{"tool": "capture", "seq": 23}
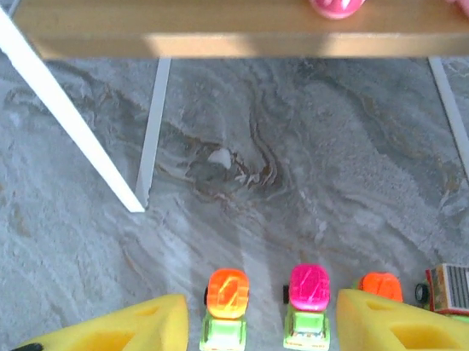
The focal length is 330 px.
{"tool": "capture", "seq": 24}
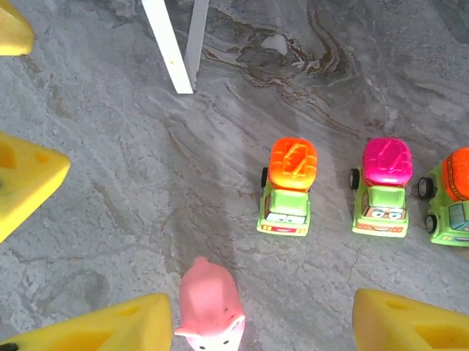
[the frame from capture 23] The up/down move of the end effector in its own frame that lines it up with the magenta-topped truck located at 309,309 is 8.7 centimetres down.
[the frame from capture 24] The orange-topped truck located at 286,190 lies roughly 9.0 centimetres from the fingertips.
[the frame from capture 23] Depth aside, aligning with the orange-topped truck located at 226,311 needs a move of 2.0 centimetres to the left and 8.5 centimetres down.
